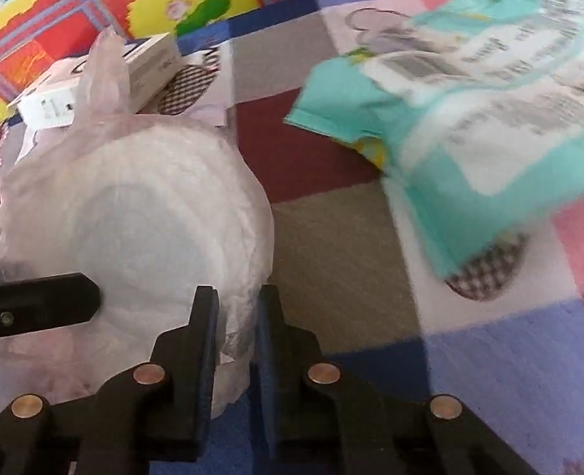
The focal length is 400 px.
Is the camera closer to the box @ [154, 69] than to the wrapper @ [515, 131]? Answer: No.
Report the point-to-point distance between the box @ [154, 69] and the wrapper @ [515, 131]. Answer: ~231 millimeters.
I need to know: is the cloth @ [528, 344] nearer the camera than the spot at [383, 14] is? Answer: Yes.
For this image, determine the depth of the spot at [310, 66]. Answer: ~237 millimeters.
Which of the spot at [535, 408] and the spot at [168, 87] is at the front, depth-wise? Answer: The spot at [535, 408].
Estimate, in the real 3D scene, the distance from the spot at [535, 408] to the cloth @ [528, 344]. Answer: ~26 millimeters.
